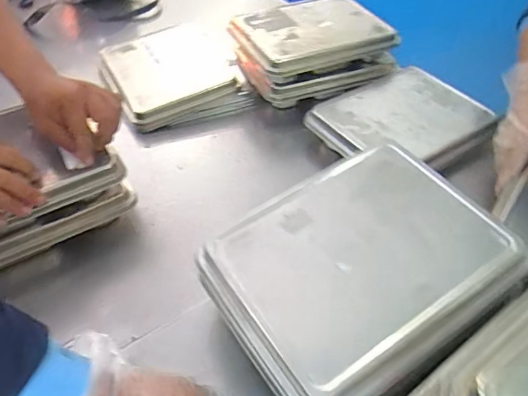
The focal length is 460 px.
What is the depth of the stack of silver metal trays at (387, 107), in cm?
80.9
